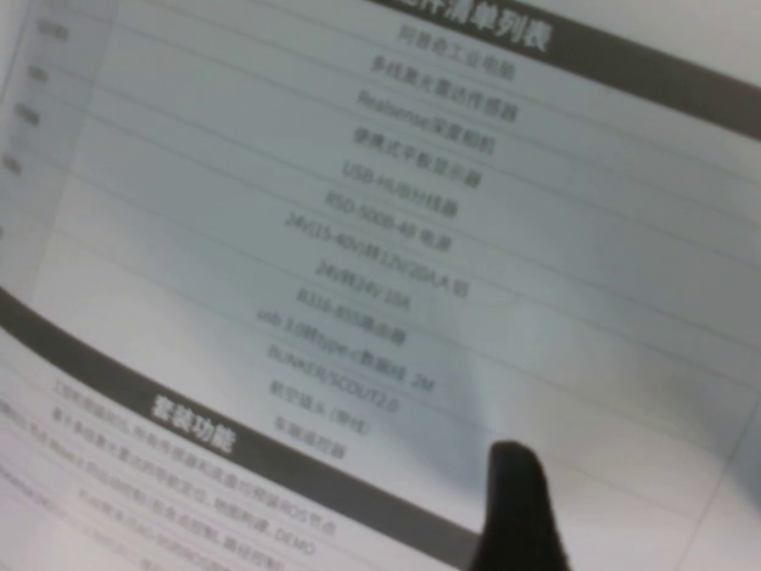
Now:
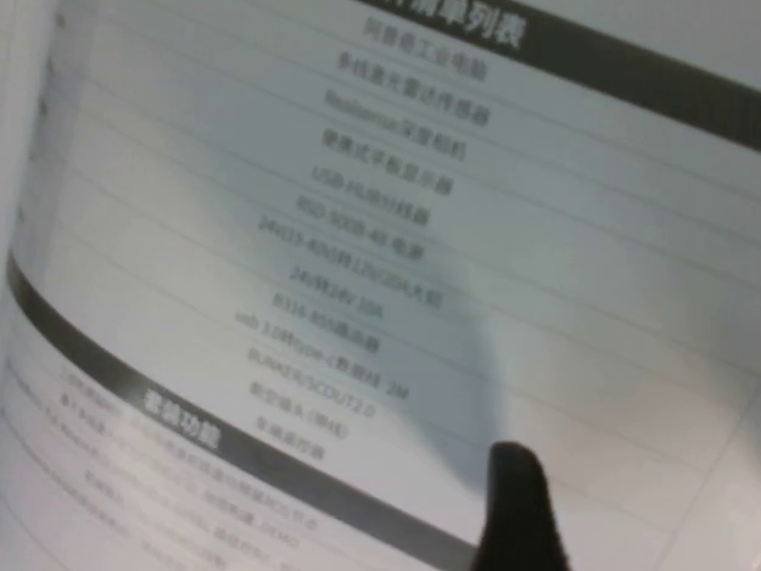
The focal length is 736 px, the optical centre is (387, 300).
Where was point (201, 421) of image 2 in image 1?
[215, 425]
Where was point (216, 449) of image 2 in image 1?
[229, 454]
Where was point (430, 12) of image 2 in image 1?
[462, 19]
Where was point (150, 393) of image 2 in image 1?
[159, 400]
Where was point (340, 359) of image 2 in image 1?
[364, 353]
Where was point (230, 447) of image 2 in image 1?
[245, 451]
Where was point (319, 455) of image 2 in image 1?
[340, 454]
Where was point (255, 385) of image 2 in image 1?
[274, 383]
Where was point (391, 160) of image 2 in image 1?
[422, 155]
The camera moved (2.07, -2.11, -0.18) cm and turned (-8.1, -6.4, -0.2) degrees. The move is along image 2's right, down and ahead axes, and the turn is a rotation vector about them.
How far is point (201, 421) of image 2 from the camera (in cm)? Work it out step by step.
Match in image 1: (215, 425)
Lens distortion: small
Without the rotation = (215, 425) rotated by (8.1, 6.4, 0.2) degrees = (301, 318)
Parallax in y = 318 − 421 = -103 px
Pixels from centre = 318 − 300 = 18 px
Depth = (focal length × move down − pixels from centre × move ahead) / parallax = (736 × (-2.11) − 18 × (-0.18)) / (-103) = (-1552.96 − (-3.24)) / (-103) = -1549.72 / (-103) = 15.0 cm
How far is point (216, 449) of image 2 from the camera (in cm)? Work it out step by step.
Match in image 1: (229, 454)
Lens distortion: small
Without the rotation = (229, 454) rotated by (8.1, 6.4, 0.2) degrees = (315, 346)
Parallax in y = 346 − 449 = -103 px
Pixels from centre = 346 − 300 = 46 px
Depth = (focal length × move down − pixels from centre × move ahead) / parallax = (736 × (-2.11) − 46 × (-0.18)) / (-103) = (-1552.96 − (-8.28)) / (-103) = -1544.68 / (-103) = 15.0 cm
